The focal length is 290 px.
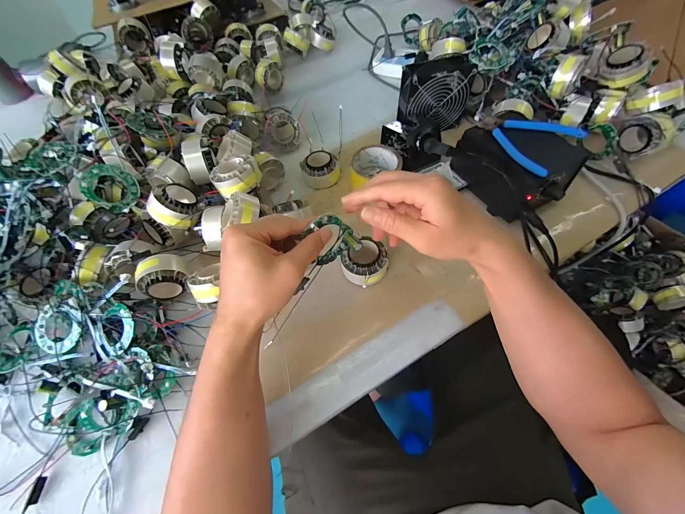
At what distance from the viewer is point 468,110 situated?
587 millimetres

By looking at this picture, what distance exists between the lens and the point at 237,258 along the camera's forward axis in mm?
246

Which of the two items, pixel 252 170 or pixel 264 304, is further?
pixel 252 170

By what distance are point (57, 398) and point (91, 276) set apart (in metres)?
0.152

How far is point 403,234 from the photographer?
0.917ft

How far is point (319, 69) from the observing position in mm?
809

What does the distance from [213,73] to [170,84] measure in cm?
12.9

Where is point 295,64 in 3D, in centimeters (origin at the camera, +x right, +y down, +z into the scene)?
(-12.6, -52.0, 78.7)

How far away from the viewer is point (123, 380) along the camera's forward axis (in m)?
0.334

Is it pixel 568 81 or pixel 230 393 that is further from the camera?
pixel 568 81

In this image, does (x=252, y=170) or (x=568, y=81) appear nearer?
(x=252, y=170)

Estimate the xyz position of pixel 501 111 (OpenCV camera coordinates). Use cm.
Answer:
(27.3, -25.0, 50.2)

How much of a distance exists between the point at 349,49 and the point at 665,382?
114.4 centimetres

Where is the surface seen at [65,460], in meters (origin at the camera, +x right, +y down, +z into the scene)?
(-0.313, 0.230, 0.329)

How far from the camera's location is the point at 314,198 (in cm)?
50.4

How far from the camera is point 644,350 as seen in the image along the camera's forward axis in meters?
0.696

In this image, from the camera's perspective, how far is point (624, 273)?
2.367 ft

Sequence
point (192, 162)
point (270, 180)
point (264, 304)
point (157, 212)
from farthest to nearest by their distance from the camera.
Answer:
point (270, 180) > point (192, 162) > point (157, 212) > point (264, 304)

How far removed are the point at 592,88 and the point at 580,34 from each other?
9.8 centimetres

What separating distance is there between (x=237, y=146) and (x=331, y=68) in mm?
536

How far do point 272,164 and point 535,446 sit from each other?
590 millimetres

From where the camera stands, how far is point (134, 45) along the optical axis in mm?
707

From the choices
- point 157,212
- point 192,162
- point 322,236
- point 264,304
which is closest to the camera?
point 264,304
